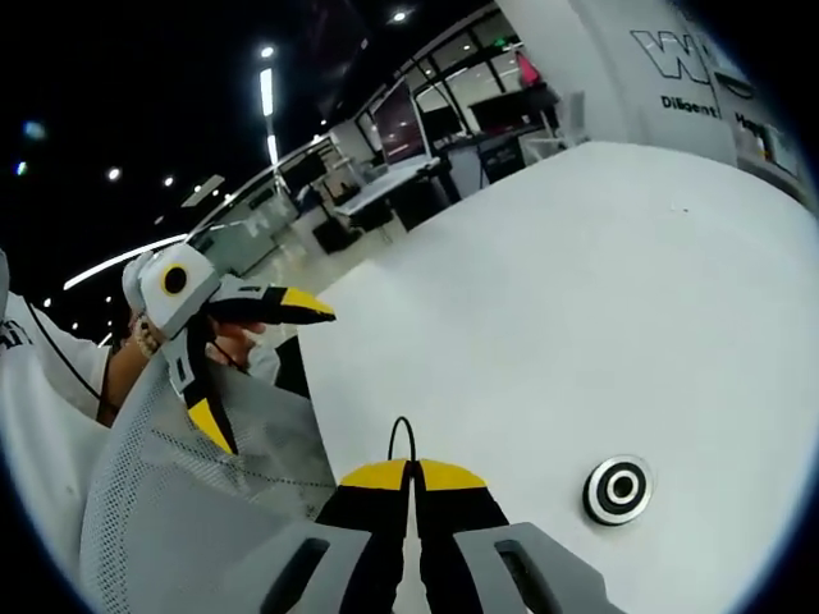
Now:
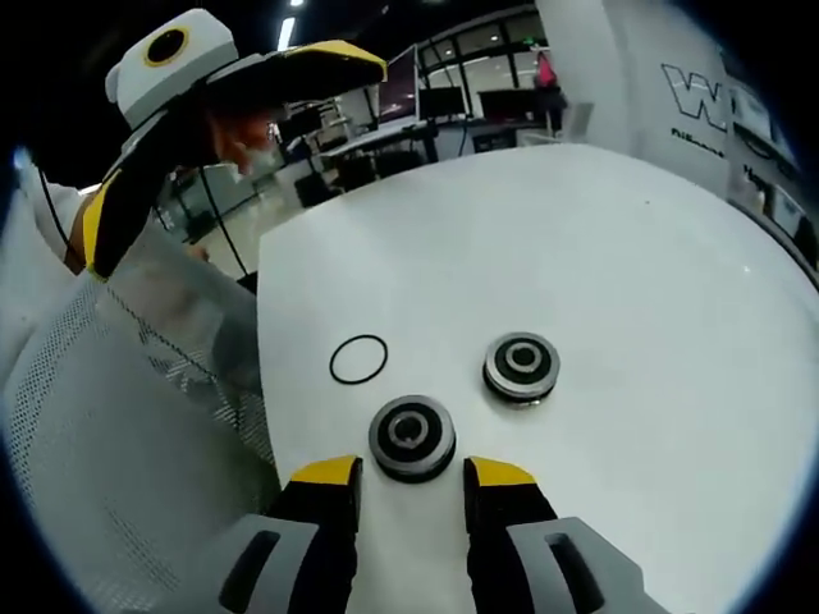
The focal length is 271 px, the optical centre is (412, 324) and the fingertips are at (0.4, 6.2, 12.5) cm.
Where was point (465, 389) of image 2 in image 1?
[566, 515]
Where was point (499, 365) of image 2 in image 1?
[601, 498]
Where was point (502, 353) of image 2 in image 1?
[603, 486]
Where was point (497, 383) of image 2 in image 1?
[598, 512]
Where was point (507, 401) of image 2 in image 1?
[607, 525]
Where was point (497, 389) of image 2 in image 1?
[598, 517]
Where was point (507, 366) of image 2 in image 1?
[608, 500]
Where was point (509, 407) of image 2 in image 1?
[609, 528]
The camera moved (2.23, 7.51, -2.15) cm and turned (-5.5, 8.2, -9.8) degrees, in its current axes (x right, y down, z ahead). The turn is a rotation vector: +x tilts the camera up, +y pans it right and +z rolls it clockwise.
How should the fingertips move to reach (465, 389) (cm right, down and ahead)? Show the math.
In image 1: (566, 515)
Lens distortion: too large to triangulate
Depth ≈ 15.3 cm
Right of the camera = (x - centre x) · depth / focal length = (465 - 412) · 15.3 / 271 = 3.0 cm
Down from the camera = (y - centre y) · depth / focal length = (389 - 324) · 15.3 / 271 = 3.7 cm
From the fingertips = (right, down, depth) - fingertips = (3.0, 3.7, 15.3) - (0.4, 6.2, 12.5) = (2.6, -2.5, 2.8) cm
Between the fingers? no
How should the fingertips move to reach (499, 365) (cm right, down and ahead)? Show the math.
In image 1: (601, 498)
Lens distortion: too large to triangulate
Depth ≈ 13.8 cm
Right of the camera ≈ 4.6 cm
Down from the camera ≈ 2.2 cm
From the fingertips = (right, down, depth) - fingertips = (4.6, 2.2, 13.8) - (0.4, 6.2, 12.5) = (4.2, -4.0, 1.3) cm
Between the fingers? no
